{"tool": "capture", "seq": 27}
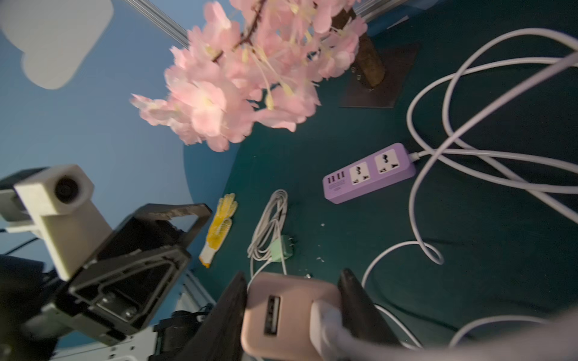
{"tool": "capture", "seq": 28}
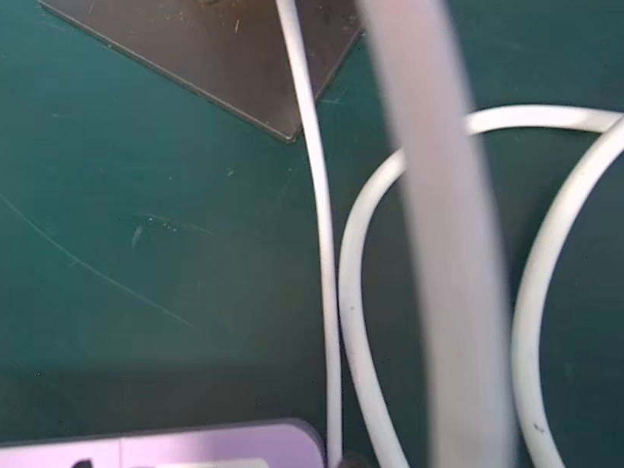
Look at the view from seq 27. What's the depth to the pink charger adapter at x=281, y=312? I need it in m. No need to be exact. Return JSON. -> {"value_m": 0.08}
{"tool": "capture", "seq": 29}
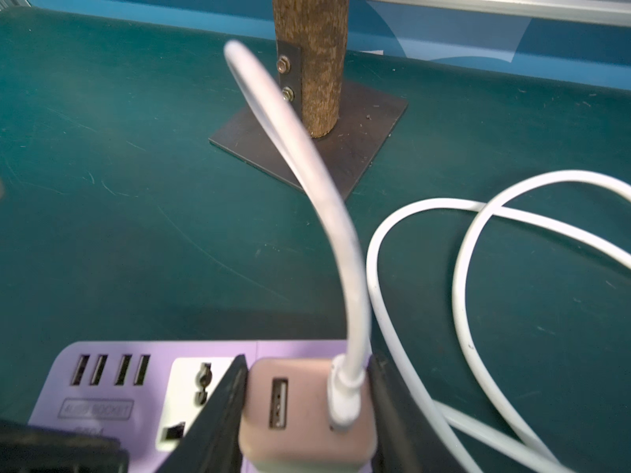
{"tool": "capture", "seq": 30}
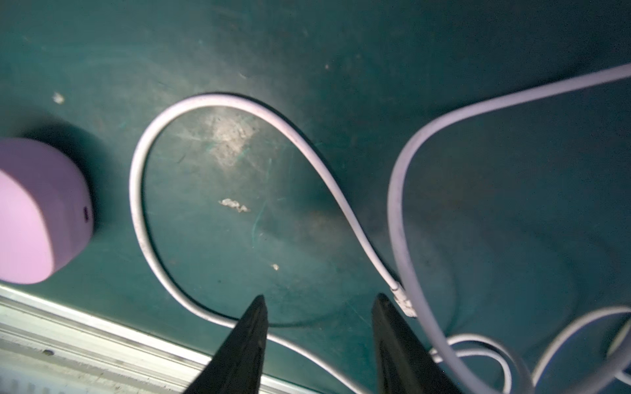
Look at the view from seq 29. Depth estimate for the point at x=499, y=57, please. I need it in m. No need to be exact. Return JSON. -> {"value_m": 0.28}
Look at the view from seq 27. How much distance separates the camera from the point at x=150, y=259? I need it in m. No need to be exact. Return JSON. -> {"value_m": 0.17}
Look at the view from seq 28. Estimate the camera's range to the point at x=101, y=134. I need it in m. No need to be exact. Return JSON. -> {"value_m": 0.21}
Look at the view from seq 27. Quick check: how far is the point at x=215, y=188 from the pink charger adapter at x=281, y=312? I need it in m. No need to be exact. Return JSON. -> {"value_m": 0.80}
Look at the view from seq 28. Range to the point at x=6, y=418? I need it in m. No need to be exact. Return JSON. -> {"value_m": 0.18}
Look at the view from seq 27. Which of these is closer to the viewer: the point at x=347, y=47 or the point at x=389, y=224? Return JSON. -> {"value": "point at x=347, y=47"}
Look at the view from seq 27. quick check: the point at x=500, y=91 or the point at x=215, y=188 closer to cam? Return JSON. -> {"value": "point at x=500, y=91"}
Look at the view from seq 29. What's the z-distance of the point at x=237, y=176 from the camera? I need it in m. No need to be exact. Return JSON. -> {"value_m": 0.23}
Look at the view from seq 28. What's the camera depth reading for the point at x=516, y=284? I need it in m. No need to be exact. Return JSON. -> {"value_m": 0.19}
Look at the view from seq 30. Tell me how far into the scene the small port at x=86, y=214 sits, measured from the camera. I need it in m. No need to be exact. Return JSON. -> {"value_m": 0.10}
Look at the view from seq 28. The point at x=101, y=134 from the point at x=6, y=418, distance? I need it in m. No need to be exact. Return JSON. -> {"value_m": 0.11}
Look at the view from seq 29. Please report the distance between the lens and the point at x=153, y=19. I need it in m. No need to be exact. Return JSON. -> {"value_m": 0.37}
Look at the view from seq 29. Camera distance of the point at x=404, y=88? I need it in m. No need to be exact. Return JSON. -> {"value_m": 0.28}
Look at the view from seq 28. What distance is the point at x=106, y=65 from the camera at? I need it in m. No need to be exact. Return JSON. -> {"value_m": 0.22}
